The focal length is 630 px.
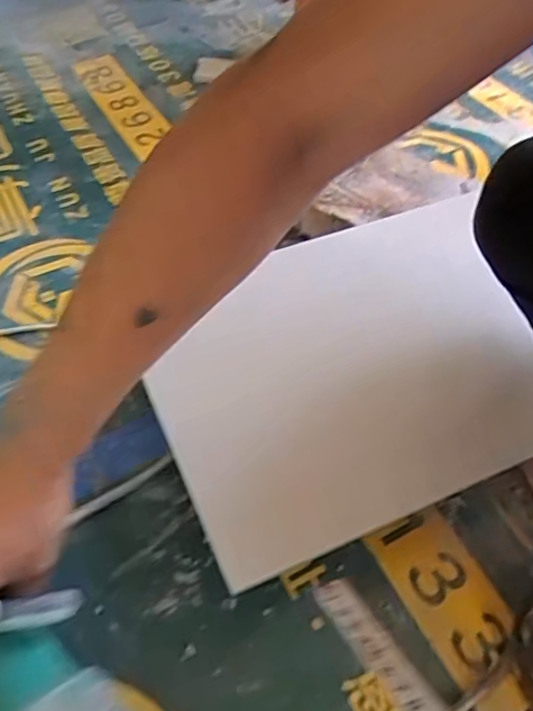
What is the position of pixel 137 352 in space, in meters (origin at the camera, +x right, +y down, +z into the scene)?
(-0.073, -0.003, 0.354)

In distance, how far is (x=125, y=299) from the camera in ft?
1.100

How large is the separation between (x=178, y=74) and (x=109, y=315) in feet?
2.304

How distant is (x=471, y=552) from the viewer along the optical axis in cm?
52.3

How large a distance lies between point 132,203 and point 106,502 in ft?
0.915

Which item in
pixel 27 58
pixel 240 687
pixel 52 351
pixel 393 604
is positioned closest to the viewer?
pixel 52 351

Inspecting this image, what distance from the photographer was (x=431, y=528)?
1.722 ft

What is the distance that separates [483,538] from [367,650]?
19.5 centimetres

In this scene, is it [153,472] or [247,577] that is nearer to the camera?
[247,577]

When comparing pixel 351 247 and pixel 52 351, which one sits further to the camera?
pixel 351 247

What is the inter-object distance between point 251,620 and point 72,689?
0.465 ft

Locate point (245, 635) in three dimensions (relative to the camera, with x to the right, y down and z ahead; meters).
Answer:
(-0.017, 0.193, 0.467)

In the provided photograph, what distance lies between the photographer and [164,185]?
311 mm

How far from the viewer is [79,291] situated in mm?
334

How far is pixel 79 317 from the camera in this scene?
0.336m

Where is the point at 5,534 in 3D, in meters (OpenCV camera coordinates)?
(-0.149, 0.099, 0.361)

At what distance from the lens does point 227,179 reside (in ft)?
1.013

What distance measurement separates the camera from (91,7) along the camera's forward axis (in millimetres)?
1032

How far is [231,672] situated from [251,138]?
0.352 meters

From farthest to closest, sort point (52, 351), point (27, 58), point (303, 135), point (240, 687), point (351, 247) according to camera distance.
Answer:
point (27, 58) → point (351, 247) → point (240, 687) → point (52, 351) → point (303, 135)

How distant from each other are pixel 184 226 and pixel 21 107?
644mm

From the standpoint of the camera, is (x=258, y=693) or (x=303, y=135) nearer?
(x=303, y=135)

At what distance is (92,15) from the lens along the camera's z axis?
101.1cm
